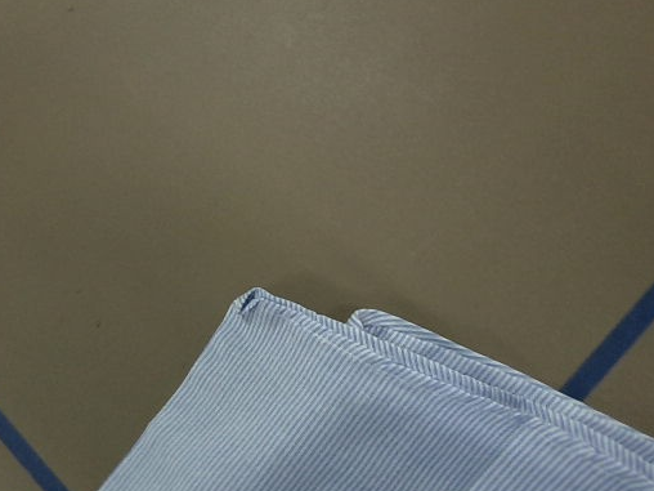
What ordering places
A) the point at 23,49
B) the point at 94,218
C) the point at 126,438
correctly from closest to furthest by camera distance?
the point at 126,438 < the point at 94,218 < the point at 23,49

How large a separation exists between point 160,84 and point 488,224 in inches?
7.28

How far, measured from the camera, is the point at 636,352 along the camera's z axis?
254 mm

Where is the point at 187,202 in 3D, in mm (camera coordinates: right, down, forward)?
(-72, -22, 304)

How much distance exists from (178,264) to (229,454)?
9.5 centimetres

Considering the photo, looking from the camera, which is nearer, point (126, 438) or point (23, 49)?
point (126, 438)

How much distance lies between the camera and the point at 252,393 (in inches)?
11.09

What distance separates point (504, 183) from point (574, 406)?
10.1cm

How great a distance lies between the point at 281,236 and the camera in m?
0.29

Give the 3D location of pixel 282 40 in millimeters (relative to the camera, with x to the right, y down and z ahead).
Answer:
(-23, -105, 305)

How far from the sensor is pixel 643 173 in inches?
10.32

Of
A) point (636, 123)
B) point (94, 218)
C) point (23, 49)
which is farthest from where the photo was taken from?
point (23, 49)

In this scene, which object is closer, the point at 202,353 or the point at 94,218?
the point at 202,353

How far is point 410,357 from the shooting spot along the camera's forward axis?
27.0 centimetres

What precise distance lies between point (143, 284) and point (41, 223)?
0.07 metres

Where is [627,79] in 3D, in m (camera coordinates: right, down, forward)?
(0.135, -0.075, 0.268)

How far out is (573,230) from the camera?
0.27 meters

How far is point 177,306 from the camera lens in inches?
11.69

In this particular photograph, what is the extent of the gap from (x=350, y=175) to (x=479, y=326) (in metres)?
0.09

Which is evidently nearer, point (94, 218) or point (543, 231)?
point (543, 231)

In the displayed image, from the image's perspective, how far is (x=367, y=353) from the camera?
0.897ft

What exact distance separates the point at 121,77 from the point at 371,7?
13.9cm

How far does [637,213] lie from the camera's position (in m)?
0.26
